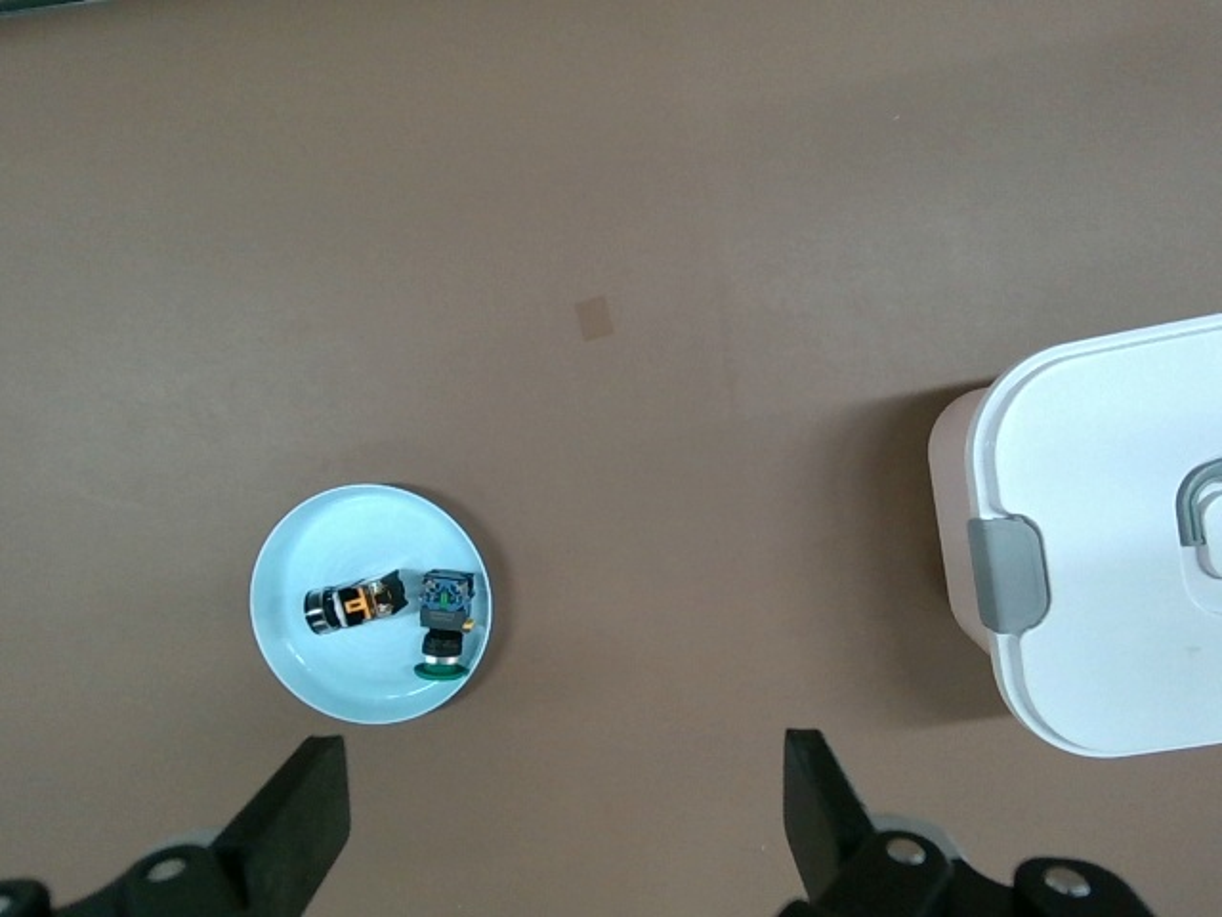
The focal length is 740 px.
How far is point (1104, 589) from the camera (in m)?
0.41
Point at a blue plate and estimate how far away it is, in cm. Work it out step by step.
Position in the image: (354, 533)
Opposite edges: (371, 486), (371, 723)
Span in the image = 723 - 486 = 237 px
Physical span ≈ 18.3 cm
Depth = focal length × physical span / span in the image = 740 × 18.3 / 237 = 57.1 cm
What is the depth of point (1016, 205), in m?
0.54
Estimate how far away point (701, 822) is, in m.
0.58
